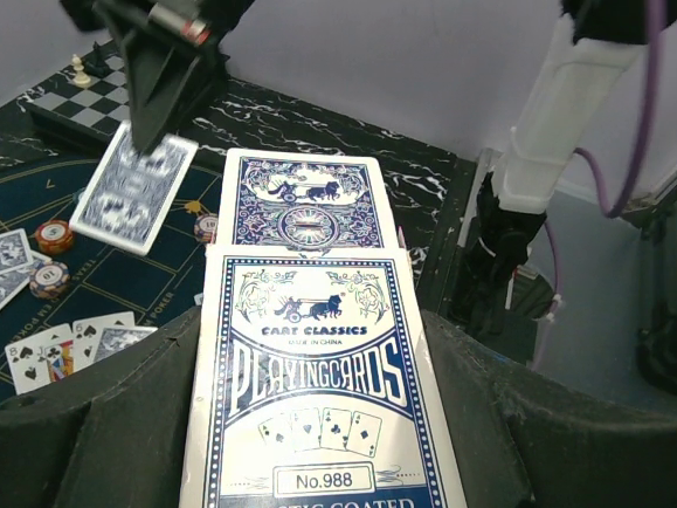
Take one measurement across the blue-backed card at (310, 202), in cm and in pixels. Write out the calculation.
True size ≈ 6.2 cm
Endpoints: (221, 196), (389, 208)
Size in pixels = √((389 − 221)² + (208 − 196)²) = 168 px
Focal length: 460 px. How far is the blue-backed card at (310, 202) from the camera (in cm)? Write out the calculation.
Depth = focal length × true size ÷ size in pixels = 460 × 6.2 ÷ 168 = 17.0 cm
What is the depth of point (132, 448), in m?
0.08
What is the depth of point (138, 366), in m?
0.09
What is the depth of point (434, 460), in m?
0.11
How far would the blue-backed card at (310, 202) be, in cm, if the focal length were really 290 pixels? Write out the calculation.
Depth = focal length × true size ÷ size in pixels = 290 × 6.2 ÷ 168 = 10.7 cm
